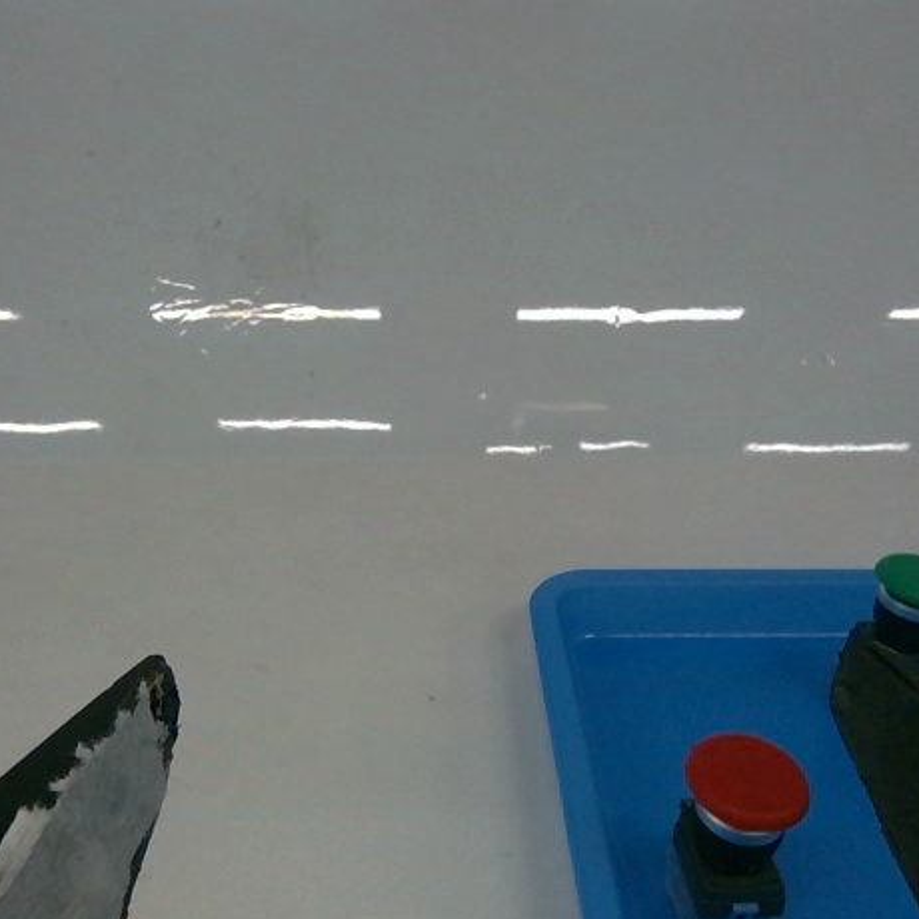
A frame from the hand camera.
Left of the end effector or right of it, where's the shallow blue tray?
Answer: Right.
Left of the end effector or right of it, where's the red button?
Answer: Right.
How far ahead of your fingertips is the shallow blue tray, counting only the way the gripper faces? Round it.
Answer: About 24 centimetres.
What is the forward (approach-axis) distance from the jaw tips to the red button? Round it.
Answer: About 10 centimetres.
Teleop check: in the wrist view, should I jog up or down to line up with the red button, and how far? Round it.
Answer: Down: 14 centimetres.
